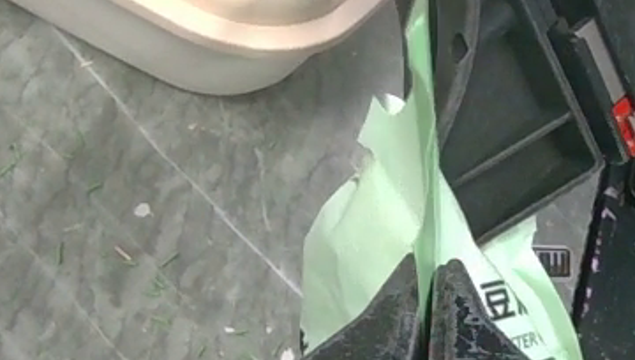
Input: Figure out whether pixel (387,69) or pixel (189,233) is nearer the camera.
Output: pixel (189,233)
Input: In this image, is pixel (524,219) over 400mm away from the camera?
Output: no
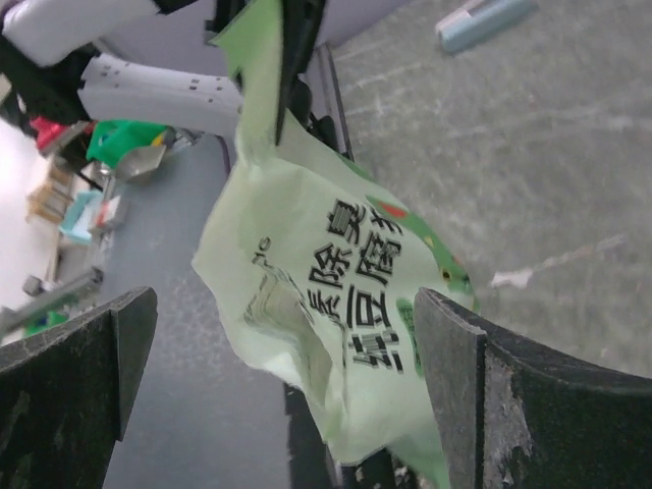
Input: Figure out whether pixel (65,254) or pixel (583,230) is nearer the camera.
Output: pixel (583,230)
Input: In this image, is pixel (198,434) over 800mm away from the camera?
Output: no
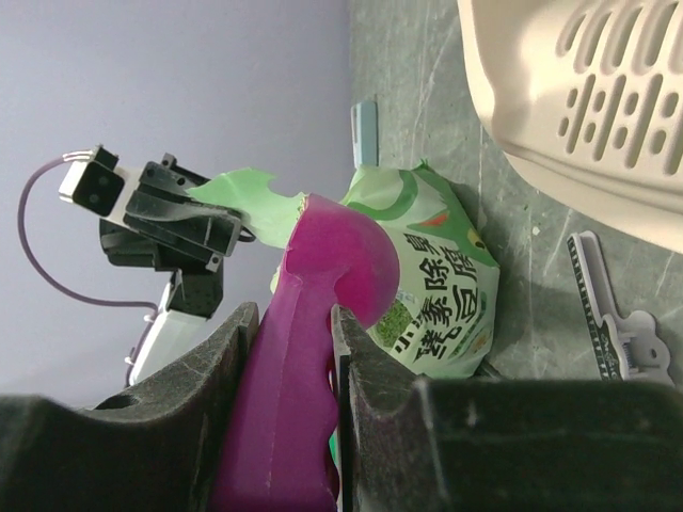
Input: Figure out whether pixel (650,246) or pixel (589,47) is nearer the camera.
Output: pixel (589,47)
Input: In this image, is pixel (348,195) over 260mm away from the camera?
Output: yes
